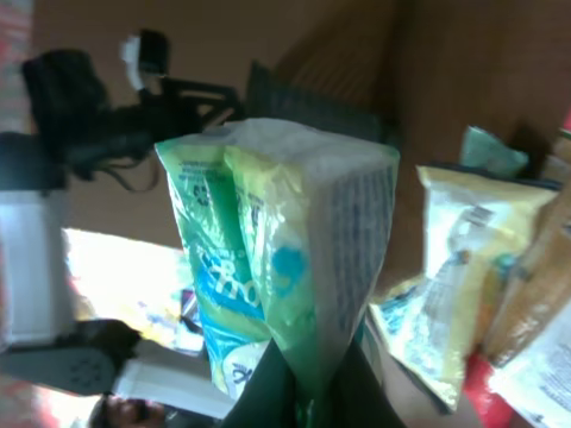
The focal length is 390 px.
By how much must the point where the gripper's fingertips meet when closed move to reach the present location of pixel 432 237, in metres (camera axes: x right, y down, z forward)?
(0.121, -0.014, 0.232)

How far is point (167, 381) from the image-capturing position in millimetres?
486

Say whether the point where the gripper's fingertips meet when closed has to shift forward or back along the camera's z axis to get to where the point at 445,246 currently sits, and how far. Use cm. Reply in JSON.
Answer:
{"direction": "forward", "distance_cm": 21.6}

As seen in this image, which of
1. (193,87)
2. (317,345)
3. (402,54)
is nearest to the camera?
(317,345)

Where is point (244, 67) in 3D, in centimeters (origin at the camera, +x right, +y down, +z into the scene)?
(-9.4, -34.2, 90.5)

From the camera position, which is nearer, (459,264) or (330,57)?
(459,264)

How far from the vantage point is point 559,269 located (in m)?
0.26

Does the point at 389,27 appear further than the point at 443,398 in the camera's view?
Yes

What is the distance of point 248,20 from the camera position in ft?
2.89

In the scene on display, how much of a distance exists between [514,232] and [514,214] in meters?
0.02

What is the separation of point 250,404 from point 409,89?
27.79 inches

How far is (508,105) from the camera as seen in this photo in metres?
0.39

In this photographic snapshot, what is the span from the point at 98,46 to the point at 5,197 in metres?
0.59

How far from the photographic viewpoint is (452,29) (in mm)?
556

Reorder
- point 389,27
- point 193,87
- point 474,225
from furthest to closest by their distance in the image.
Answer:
point 389,27 → point 193,87 → point 474,225

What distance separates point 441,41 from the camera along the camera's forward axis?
1.921ft

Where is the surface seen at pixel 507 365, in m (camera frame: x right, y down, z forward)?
(0.167, 0.114, 0.278)

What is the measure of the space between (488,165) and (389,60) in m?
0.56

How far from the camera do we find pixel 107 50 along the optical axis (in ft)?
2.95

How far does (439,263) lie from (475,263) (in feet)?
0.09

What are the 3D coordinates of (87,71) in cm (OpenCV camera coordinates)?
(-22.9, -16.5, 46.2)

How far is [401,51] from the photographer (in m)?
0.76

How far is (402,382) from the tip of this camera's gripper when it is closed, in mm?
482

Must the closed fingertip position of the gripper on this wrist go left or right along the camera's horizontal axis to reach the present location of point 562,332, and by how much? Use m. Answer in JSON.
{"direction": "right", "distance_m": 0.174}

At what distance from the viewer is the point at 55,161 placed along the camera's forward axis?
1.492 ft

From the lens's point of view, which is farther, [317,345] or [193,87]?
[193,87]

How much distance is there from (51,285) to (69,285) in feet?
0.07
